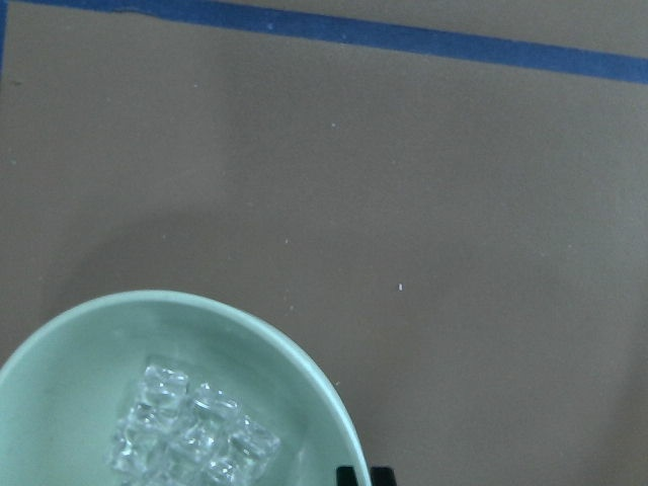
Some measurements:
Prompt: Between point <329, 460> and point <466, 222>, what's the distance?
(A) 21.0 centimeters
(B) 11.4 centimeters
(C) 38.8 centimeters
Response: B

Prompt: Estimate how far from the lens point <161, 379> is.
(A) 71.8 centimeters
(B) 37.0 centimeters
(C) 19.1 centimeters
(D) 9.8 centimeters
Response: C

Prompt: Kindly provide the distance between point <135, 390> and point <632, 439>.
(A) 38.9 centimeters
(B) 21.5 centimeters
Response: B

